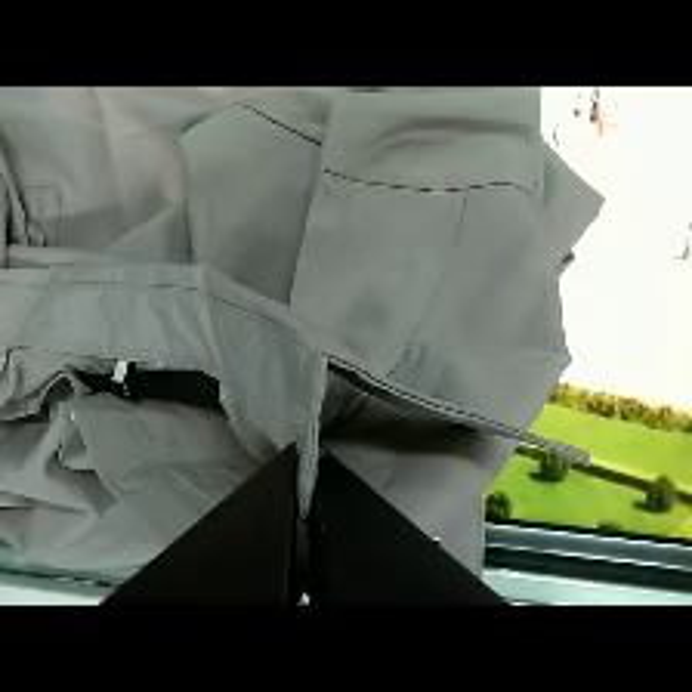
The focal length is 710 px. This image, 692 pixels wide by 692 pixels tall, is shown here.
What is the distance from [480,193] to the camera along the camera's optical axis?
1.226 feet

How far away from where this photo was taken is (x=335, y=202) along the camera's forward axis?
391 millimetres

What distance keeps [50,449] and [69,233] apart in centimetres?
14.4

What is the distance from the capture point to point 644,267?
0.387m

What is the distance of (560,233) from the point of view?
383mm

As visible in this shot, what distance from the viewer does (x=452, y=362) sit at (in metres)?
0.374

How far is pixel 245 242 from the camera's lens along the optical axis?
1.352 ft

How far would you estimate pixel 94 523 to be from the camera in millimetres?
426

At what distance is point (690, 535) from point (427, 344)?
7.05 inches

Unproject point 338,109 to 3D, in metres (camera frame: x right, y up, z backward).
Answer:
(0.021, 0.150, -0.387)

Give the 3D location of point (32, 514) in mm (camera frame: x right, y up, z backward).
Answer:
(-169, -83, -449)

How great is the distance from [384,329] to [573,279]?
0.112 metres

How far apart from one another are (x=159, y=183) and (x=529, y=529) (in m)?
0.302

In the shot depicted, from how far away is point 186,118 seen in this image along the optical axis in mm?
427

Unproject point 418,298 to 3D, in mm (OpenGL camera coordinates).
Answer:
(63, 46, -377)

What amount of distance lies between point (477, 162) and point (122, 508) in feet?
0.924

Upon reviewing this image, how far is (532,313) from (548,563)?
14.0 centimetres

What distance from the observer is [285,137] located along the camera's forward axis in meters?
0.407
